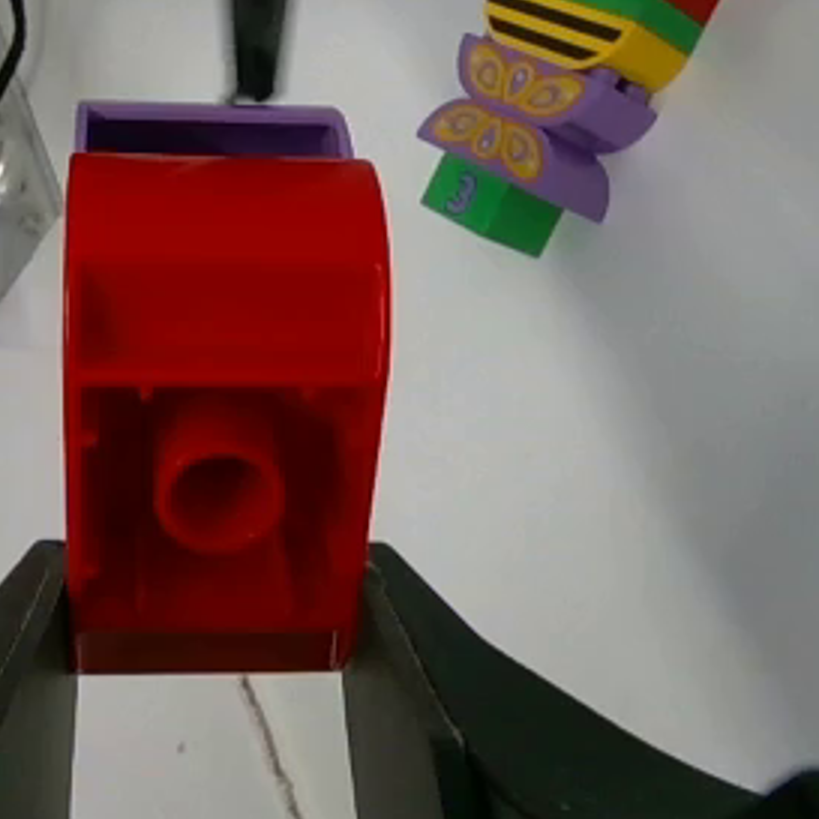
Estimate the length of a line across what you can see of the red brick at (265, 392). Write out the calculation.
Physical size ≈ 3.2 cm
Edge pixels: (64, 389), (385, 395)
Size in pixels = sqrt((385 - 64)^2 + (395 - 389)^2) = 321 px
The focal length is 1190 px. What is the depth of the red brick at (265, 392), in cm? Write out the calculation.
Depth = focal length * physical size / size in pixels = 1190 * 3.2 / 321 = 11.9 cm
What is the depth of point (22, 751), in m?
0.099
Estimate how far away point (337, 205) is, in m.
0.118
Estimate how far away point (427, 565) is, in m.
0.412
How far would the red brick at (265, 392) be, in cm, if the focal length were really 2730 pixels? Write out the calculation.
Depth = focal length * physical size / size in pixels = 2730 * 3.2 / 321 = 27.2 cm
